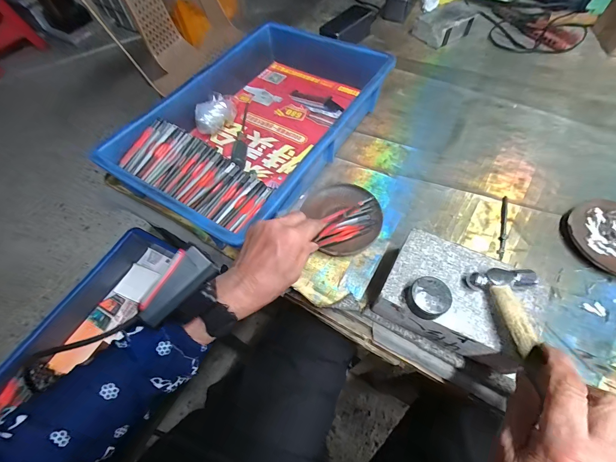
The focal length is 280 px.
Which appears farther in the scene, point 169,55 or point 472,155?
point 169,55

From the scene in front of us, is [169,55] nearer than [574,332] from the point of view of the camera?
No

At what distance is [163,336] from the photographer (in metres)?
0.239

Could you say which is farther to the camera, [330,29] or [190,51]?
[190,51]

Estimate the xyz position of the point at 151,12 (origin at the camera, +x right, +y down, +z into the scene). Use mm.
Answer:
(-435, -606, 787)

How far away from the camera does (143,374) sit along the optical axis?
23.3 cm

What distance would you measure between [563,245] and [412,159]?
0.231m

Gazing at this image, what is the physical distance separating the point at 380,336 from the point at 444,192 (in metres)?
0.238

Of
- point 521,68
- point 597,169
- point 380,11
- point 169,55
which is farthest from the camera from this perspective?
point 169,55

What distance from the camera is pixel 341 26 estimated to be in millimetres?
597

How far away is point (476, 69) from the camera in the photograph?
22.74 inches

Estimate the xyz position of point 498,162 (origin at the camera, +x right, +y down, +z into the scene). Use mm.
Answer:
(300, -108, 447)

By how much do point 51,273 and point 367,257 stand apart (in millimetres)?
1138

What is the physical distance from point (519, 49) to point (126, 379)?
34.38 inches

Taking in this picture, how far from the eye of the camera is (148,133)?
1.410 feet

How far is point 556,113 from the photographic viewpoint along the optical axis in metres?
0.502

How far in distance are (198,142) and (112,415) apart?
1.116 ft

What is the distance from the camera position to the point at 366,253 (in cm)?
38.3

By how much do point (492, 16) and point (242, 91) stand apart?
59.1 cm

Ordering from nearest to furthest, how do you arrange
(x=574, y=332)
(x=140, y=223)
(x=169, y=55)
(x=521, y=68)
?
1. (x=574, y=332)
2. (x=521, y=68)
3. (x=169, y=55)
4. (x=140, y=223)

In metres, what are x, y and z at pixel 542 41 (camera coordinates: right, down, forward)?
(0.496, -0.402, 0.602)

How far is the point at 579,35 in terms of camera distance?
23.11 inches

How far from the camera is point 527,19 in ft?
2.079
